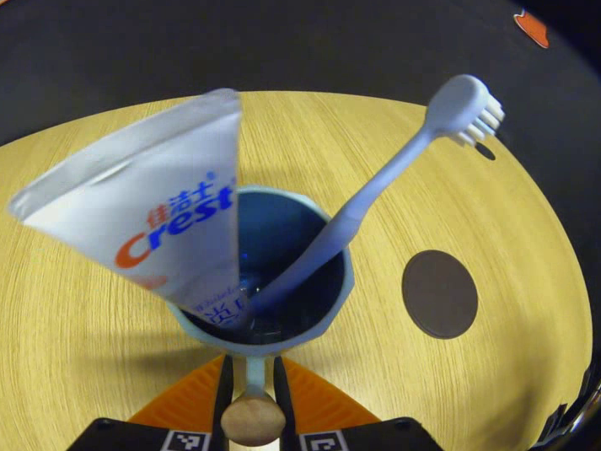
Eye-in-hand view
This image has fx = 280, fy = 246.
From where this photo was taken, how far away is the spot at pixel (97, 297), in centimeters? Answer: 18.2
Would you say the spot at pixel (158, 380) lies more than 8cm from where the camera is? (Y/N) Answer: Y
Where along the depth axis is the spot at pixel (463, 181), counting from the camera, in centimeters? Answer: 37.2
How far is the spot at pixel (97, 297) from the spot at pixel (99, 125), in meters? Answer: 0.294
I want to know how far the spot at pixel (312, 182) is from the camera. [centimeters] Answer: 30.1
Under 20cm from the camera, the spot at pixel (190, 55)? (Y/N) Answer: N
